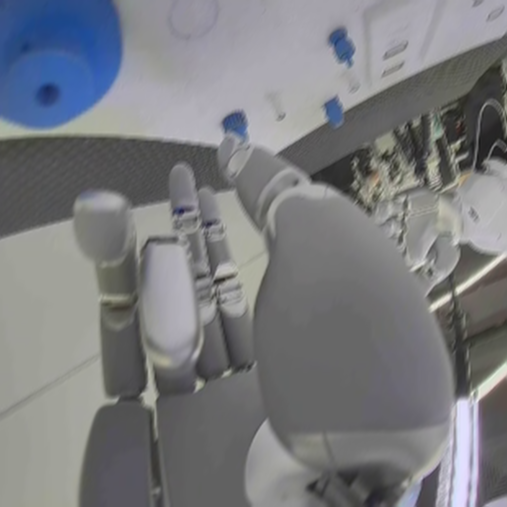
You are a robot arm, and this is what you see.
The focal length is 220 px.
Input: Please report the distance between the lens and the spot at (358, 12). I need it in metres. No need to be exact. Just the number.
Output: 0.10
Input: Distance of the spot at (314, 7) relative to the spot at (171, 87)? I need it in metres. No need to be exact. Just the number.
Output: 0.10
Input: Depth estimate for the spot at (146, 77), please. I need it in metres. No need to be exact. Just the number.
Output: 0.10
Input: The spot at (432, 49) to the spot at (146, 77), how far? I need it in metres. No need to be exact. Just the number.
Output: 0.27
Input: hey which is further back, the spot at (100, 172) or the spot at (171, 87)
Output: spot at (100, 172)
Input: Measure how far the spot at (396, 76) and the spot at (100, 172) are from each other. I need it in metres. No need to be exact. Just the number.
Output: 0.33
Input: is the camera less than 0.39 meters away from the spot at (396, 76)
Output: Yes.
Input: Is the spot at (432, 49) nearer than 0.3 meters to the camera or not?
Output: Yes.
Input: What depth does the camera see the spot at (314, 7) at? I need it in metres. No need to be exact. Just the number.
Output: 0.09
